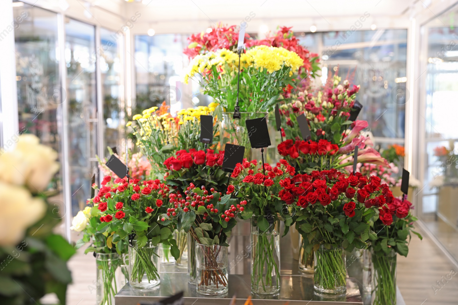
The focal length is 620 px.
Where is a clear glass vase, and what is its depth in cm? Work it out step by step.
Position in the image: (265, 261)
Edge pixels: (265, 231), (265, 294)
Size in the image = 294 - 231 = 63 px
Actual size ≈ 23.1 cm
Distance = focal length × actual size / size in the image = 620 × 23.1 / 63 = 227.3 cm
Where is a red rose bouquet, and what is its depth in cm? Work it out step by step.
Position in the image: (334, 218)
Edge pixels: (327, 292), (338, 172)
Size in the image = √((338 - 327)² + (292 - 172)²) = 121 px
Actual size ≈ 43.8 cm
Distance = focal length × actual size / size in the image = 620 × 43.8 / 121 = 224.4 cm
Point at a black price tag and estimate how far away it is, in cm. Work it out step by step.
Position in the image: (258, 132)
Edge pixels: (254, 118), (262, 147)
Size in the image = √((262 - 254)² + (147 - 118)²) = 30 px
Actual size ≈ 11.3 cm
Distance = focal length × actual size / size in the image = 620 × 11.3 / 30 = 233.5 cm
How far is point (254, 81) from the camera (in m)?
2.633
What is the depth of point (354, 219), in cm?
221.7
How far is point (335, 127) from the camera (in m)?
2.640
